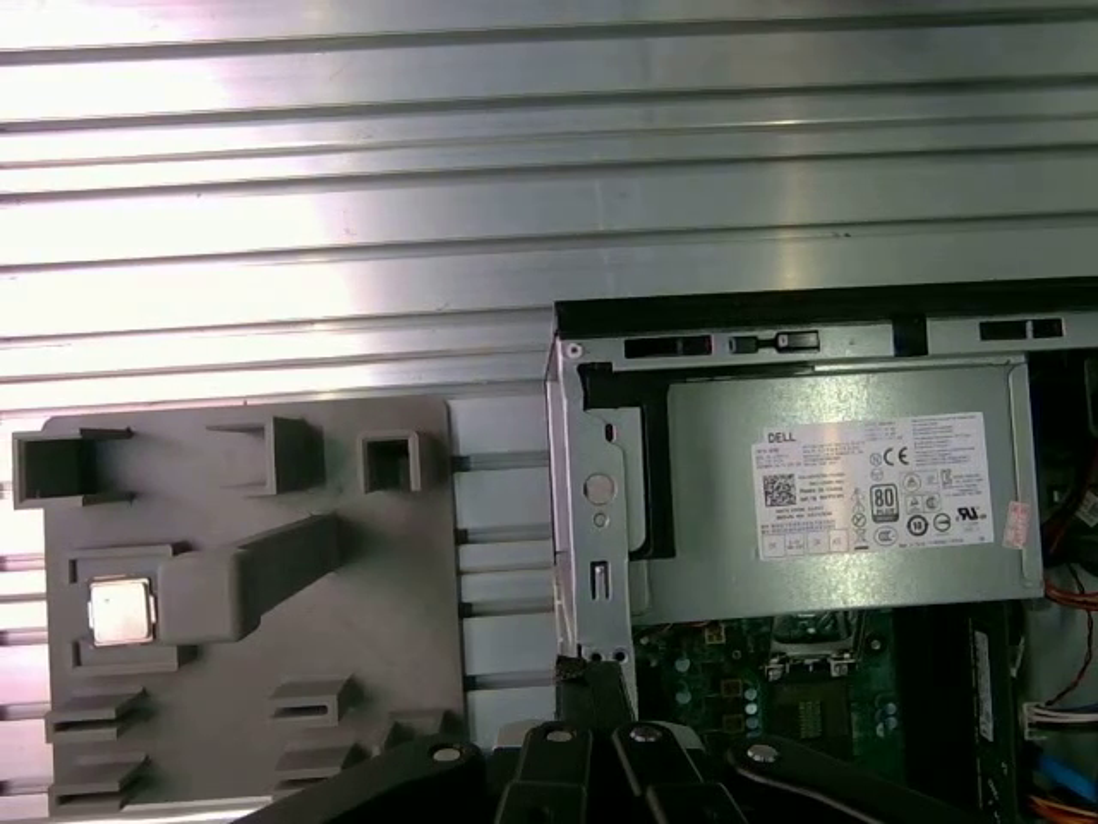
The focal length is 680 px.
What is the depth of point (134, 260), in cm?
37.3
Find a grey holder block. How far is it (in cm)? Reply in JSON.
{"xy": [292, 442], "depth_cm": 34.9}
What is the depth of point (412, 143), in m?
0.379
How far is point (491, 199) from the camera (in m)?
0.379
